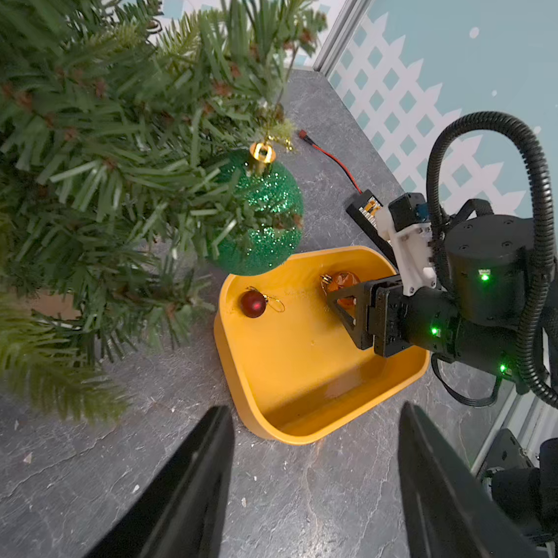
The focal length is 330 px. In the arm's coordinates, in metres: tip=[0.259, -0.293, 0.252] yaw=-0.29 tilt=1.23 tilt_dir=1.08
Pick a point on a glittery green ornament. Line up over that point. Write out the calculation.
Glittery green ornament: at (264, 214)
Where the gripper would land: (156, 530)
Error right in the picture ~ -0.029 m (measured in the arm's xy plane; from this camera angle, the point appears right of the landing spot)
Error up in the picture ~ 0.067 m
Picture right, in the arm's axes = (cos(yaw), sin(yaw)) = (cos(-0.29), sin(-0.29)) = (0.958, -0.286)
Picture up, in the arm's axes = (-sin(yaw), cos(yaw)) = (0.286, 0.958)
Move = error right * picture right + error up * picture up = -0.029 * (0.958, -0.286) + 0.067 * (0.286, 0.958) = (-0.009, 0.072) m
Target = tip + move = (0.259, -0.293) + (-0.009, 0.072) = (0.250, -0.221) m
Length of the move = sqrt((-0.009)**2 + 0.072**2) = 0.073 m
Already lined up (within 0.02 m)? 0.073 >= 0.02, so no
